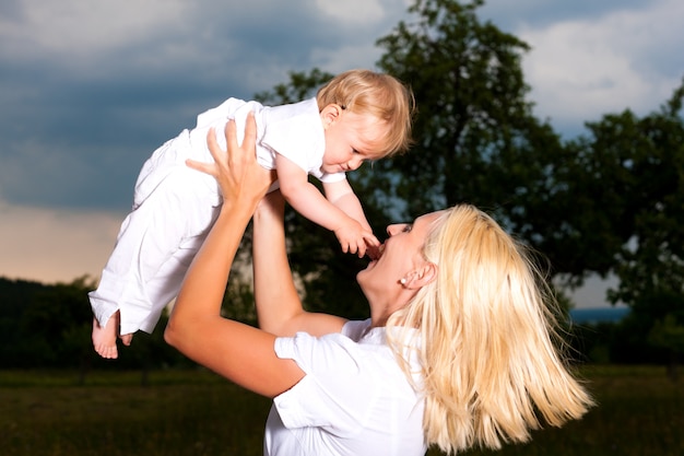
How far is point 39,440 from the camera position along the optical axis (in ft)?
24.2

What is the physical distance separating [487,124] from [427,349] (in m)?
7.64

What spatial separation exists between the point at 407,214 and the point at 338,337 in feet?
23.1

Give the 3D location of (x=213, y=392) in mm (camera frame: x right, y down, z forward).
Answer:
(-1608, 2053, 10836)

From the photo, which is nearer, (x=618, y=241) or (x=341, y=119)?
(x=341, y=119)

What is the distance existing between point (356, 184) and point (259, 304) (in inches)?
260

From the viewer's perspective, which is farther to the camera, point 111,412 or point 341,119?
point 111,412

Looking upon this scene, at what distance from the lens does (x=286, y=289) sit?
2725mm

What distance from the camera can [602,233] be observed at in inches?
349

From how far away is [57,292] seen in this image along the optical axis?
13.6m

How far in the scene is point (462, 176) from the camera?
9094mm

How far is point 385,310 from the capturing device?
7.76 ft

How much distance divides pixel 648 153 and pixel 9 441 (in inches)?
271

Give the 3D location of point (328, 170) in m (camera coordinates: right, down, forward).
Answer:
(-0.05, -0.19, 2.90)

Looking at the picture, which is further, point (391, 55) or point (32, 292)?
point (32, 292)

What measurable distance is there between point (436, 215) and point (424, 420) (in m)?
0.55

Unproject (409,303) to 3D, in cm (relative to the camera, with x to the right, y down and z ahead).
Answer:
(18, 20, 228)

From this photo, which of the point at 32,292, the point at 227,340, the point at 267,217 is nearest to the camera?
the point at 227,340

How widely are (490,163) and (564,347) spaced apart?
6727mm

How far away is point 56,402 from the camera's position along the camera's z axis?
431 inches

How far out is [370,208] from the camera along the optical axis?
9.20 meters

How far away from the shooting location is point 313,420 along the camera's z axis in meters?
2.12

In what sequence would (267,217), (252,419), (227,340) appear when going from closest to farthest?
(227,340) → (267,217) → (252,419)
